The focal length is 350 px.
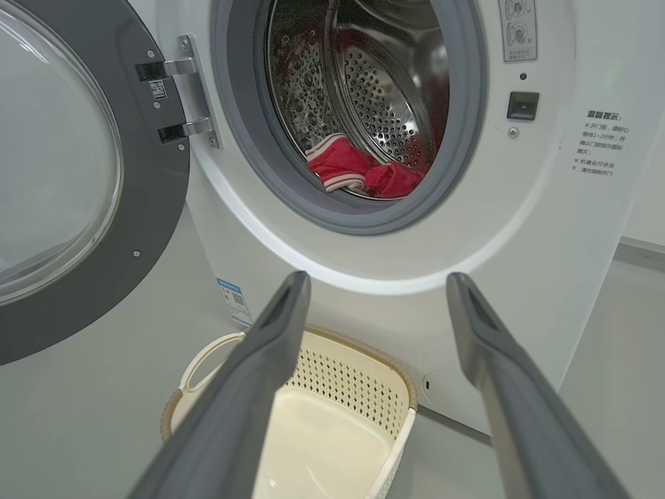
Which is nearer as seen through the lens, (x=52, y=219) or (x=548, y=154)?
(x=548, y=154)

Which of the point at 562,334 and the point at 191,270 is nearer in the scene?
the point at 562,334

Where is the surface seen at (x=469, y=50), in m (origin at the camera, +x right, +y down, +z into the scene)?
(0.106, -0.154, 0.273)

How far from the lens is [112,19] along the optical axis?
0.38 meters

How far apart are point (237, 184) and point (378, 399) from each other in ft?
1.21

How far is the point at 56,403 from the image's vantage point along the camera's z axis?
2.003ft

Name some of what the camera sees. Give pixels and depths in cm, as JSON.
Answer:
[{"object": "door hinge", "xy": [198, 97], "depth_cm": 46.6}]

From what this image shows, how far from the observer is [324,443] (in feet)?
1.65

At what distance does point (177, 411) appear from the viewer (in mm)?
422

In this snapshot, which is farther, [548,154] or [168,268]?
[168,268]

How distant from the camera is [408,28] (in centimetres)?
60.6

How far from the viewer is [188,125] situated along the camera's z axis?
0.47 meters

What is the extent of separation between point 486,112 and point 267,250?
13.41 inches

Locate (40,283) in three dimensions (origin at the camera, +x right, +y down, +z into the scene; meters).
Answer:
(-0.303, 0.036, 0.381)

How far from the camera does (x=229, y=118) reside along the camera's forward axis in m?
0.46

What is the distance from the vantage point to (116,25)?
1.250ft

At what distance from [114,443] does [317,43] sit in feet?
2.50

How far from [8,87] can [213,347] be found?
1.113ft
